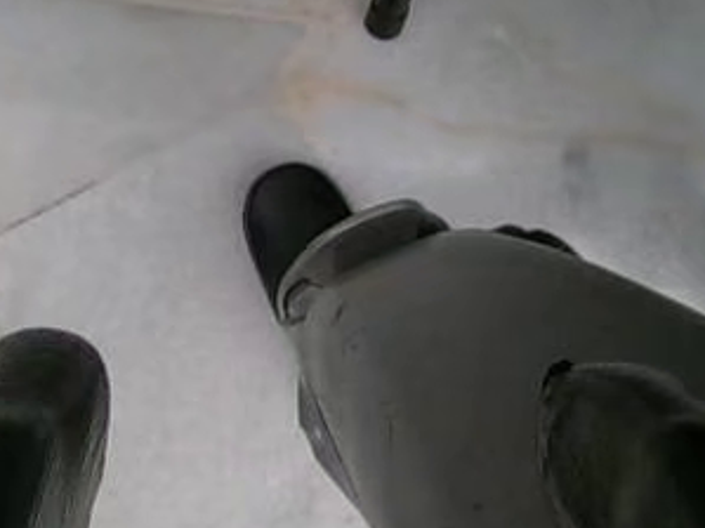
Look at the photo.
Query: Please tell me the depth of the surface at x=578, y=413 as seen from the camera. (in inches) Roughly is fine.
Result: It's about 4 in away.
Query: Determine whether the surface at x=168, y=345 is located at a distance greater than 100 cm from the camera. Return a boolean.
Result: False
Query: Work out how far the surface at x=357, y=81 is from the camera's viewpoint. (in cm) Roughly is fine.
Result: The depth is 62 cm.
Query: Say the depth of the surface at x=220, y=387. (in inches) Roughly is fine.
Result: The surface at x=220, y=387 sits about 25 in away.
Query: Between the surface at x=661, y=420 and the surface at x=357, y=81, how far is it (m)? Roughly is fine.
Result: Just about 0.55 m.
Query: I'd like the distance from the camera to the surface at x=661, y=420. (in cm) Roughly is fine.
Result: 9 cm from the camera.
